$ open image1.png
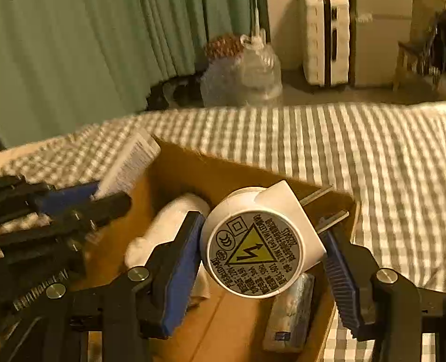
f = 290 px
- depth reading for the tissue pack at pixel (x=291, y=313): 0.218 m
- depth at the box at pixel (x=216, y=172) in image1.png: 0.270 m
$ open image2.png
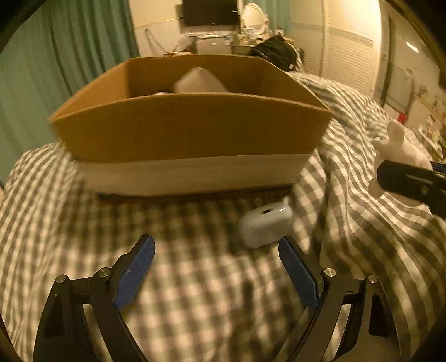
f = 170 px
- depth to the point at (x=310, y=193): 0.154 m
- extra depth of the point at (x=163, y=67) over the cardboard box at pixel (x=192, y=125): 0.100 m
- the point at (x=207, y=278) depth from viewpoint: 0.122 m
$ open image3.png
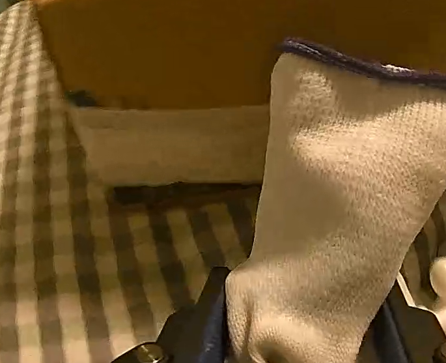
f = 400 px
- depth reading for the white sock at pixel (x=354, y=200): 0.084 m
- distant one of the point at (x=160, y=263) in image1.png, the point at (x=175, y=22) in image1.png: the point at (x=175, y=22) in image1.png
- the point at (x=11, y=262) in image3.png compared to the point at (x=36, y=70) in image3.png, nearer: the point at (x=11, y=262) in image3.png
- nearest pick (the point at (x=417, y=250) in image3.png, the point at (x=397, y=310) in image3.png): the point at (x=397, y=310) in image3.png
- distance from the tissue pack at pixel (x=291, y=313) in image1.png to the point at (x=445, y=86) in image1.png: 1.242 m
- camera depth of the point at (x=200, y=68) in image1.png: 2.192 m
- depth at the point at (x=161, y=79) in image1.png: 2.143 m
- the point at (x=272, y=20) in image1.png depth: 1.812 m
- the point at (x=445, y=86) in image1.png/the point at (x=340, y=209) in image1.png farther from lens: the point at (x=445, y=86) in image1.png
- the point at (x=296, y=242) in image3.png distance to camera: 0.094 m
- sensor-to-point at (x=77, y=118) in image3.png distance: 0.143 m
